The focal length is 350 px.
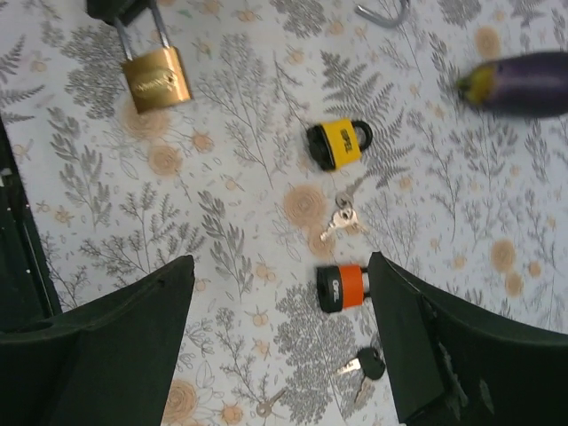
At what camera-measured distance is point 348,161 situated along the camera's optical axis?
34.3cm

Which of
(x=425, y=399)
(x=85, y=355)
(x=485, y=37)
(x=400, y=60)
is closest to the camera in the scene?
(x=85, y=355)

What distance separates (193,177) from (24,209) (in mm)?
141

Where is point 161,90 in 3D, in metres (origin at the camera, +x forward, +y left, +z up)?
(0.170, 0.060, 0.062)

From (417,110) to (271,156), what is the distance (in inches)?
7.16

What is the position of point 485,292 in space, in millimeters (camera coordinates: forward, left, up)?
(417, -243, -91)

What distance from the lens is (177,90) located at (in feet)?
0.558

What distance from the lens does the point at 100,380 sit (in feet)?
0.245

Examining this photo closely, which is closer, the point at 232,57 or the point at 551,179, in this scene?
the point at 232,57

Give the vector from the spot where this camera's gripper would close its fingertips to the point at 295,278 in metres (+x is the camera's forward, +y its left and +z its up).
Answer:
(0.202, -0.012, -0.042)

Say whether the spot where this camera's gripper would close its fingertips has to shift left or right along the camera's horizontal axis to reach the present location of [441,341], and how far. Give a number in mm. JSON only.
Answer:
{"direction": "right", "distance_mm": 38}

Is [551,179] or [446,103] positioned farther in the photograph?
[551,179]

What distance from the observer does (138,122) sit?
31.2 cm

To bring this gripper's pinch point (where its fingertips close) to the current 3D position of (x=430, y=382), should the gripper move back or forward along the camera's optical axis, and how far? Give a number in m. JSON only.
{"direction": "back", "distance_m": 0.063}

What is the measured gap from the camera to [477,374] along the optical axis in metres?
0.065

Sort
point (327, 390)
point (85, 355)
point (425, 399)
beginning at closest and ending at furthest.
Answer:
point (85, 355), point (425, 399), point (327, 390)

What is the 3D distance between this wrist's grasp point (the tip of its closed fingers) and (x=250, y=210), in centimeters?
19.4

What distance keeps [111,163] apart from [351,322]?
0.280 meters

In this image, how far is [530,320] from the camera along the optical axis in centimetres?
43.6

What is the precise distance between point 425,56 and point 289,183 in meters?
0.223

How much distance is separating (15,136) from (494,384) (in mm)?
357

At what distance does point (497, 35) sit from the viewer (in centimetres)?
42.9

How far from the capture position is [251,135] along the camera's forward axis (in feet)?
1.119

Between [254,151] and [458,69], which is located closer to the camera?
[254,151]

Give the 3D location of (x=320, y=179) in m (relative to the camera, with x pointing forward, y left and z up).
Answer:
(0.360, -0.038, 0.038)

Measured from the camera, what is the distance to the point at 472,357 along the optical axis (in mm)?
67

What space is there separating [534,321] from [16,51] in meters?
0.623
